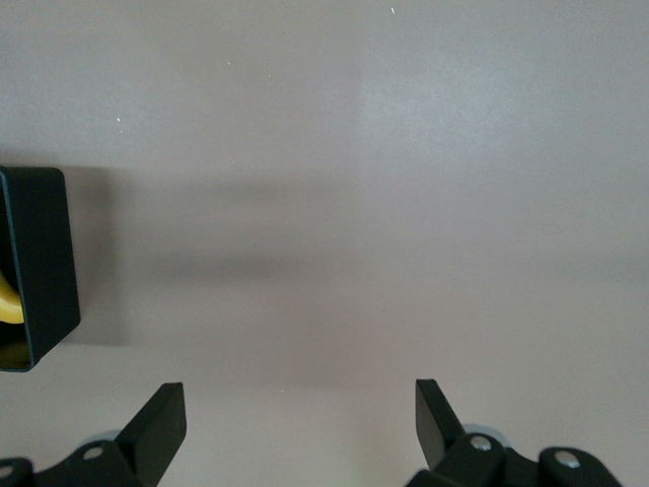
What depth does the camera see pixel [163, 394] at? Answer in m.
Its depth is about 0.139 m.
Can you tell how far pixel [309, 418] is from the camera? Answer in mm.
Depth: 580 mm.
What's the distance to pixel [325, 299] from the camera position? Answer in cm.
Around 53.1 cm.
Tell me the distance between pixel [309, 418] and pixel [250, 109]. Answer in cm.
Roughly 44.0 cm.
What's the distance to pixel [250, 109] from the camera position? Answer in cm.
47.2 cm.
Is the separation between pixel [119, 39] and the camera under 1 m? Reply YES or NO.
YES.
